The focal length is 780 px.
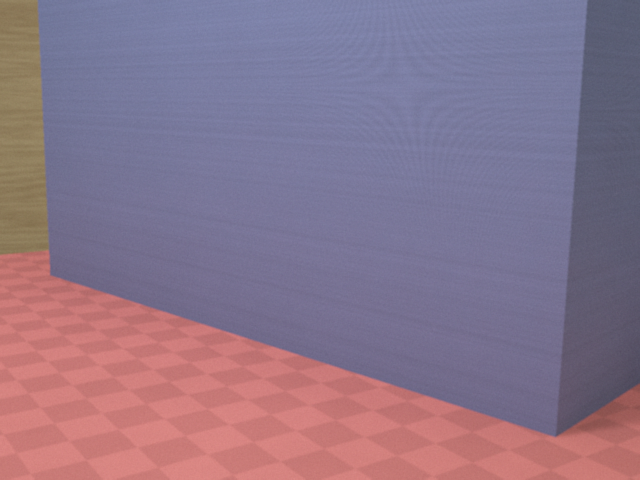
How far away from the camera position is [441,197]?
1.096ft

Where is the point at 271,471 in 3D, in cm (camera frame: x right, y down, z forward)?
(-1.7, 8.2, 27.8)

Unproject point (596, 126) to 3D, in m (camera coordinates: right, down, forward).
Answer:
(0.106, -0.044, 0.301)

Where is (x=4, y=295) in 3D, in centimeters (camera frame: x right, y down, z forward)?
(-20.8, 3.7, 51.8)

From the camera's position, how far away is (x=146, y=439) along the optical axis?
30.3 cm

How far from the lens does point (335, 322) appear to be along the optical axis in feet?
1.264

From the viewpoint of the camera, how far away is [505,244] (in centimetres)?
31.6

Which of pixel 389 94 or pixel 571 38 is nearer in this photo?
pixel 571 38

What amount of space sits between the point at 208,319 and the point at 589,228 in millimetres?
230

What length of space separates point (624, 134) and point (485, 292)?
0.086 metres

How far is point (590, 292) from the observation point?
0.317 m

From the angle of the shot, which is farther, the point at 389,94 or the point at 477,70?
the point at 389,94

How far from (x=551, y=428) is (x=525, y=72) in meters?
0.140

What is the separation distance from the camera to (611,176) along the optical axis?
12.48 inches

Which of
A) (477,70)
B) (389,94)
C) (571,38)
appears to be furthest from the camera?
(389,94)

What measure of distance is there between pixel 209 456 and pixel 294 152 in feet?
0.533

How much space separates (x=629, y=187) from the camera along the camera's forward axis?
0.332m

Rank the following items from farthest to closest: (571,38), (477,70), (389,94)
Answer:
(389,94) → (477,70) → (571,38)

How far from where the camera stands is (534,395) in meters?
0.315

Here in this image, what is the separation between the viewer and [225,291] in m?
0.441

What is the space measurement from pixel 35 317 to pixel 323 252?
194 mm

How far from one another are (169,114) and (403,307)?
0.630ft
